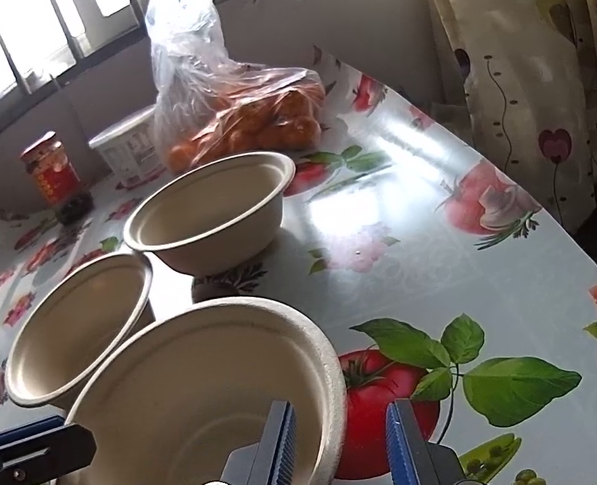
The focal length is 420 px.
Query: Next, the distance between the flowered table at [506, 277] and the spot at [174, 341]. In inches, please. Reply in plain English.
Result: The vector from the flowered table at [506, 277] to the spot at [174, 341] has a length of 6.9 inches.
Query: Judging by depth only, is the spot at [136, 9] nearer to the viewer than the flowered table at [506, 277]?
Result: No.
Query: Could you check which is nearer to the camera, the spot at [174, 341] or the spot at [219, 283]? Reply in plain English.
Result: Depth-wise, of the spot at [174, 341] and the spot at [219, 283], the nearer is the spot at [174, 341].
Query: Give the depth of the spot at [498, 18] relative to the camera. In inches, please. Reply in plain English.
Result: By my estimate, the spot at [498, 18] is 15.5 inches from the camera.
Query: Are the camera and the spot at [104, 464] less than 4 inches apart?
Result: No.
